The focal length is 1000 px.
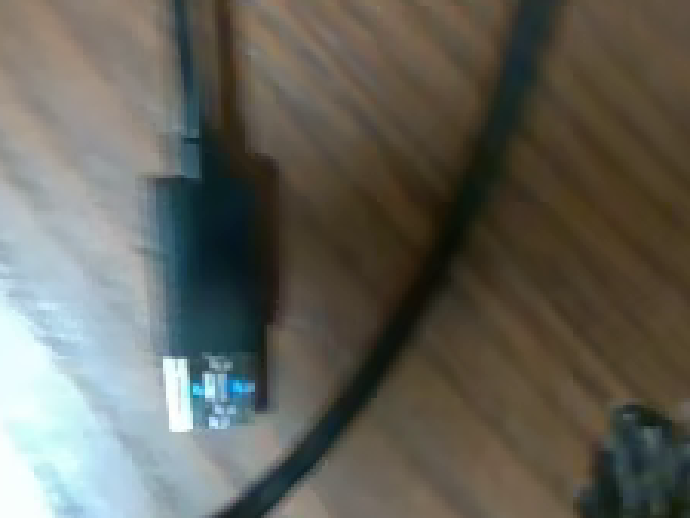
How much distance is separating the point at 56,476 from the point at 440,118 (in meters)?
0.084

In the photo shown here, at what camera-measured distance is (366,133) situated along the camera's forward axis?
0.156m

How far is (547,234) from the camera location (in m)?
0.157

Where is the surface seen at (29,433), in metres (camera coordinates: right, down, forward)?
(-0.052, 0.029, 0.160)

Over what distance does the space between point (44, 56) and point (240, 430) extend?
0.068m

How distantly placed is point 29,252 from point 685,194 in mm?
101

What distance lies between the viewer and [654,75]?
15.5 cm

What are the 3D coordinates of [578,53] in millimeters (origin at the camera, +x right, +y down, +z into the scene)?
(34, -31, 154)

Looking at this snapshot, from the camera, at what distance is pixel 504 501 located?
6.32 inches

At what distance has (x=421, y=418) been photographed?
0.160 metres

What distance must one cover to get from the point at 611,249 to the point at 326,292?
43 mm

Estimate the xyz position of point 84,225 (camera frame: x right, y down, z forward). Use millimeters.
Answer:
(-42, -5, 157)

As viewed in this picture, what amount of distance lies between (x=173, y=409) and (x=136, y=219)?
31 millimetres

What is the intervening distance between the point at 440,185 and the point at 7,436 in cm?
8.1

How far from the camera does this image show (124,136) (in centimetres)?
15.6

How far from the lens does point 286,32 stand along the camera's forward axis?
0.154 m

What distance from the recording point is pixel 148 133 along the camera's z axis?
15.6 centimetres

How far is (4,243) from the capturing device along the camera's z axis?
15.8 centimetres
